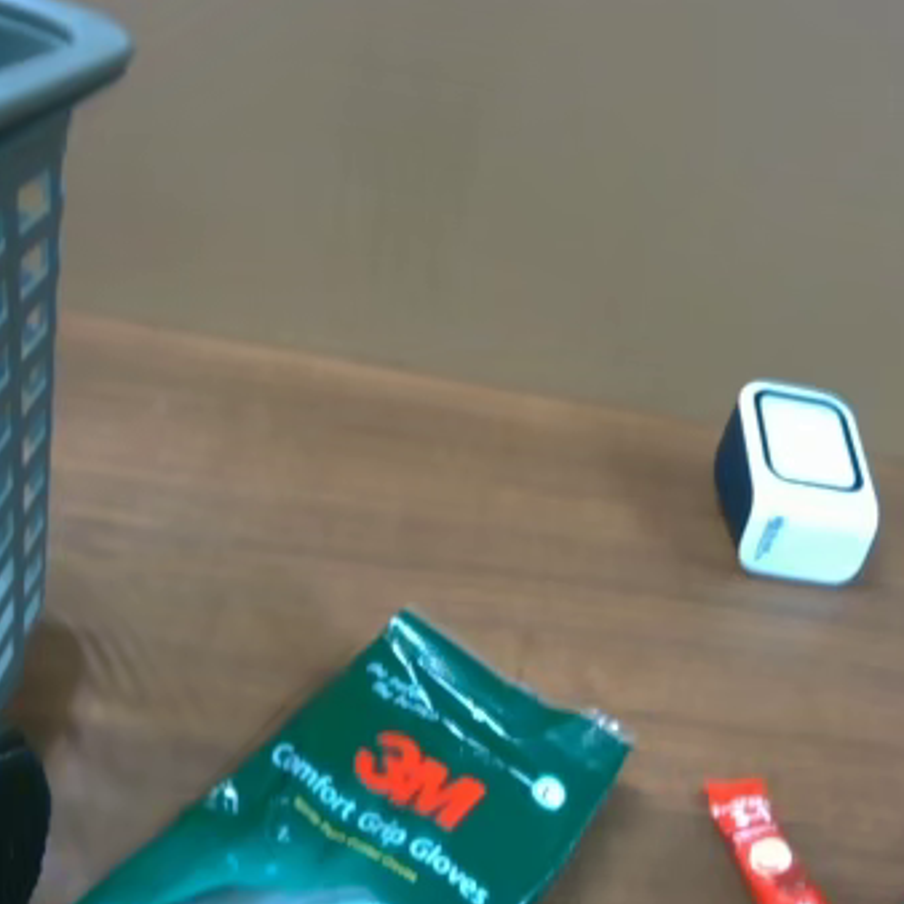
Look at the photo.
How far apart are the jaw tips and the red sachet?
0.372 m
State whether the green packet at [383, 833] appears left or right of the gripper.
left
what's the forward distance to the green packet from the fingertips along the gripper's pointing direction
0.179 m
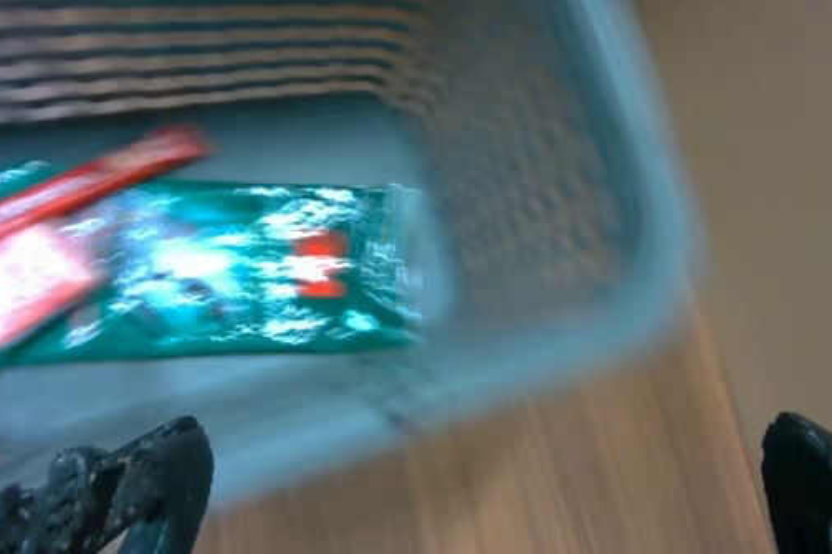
How far apart are the jaw tips and the green packet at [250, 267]?
0.375 m
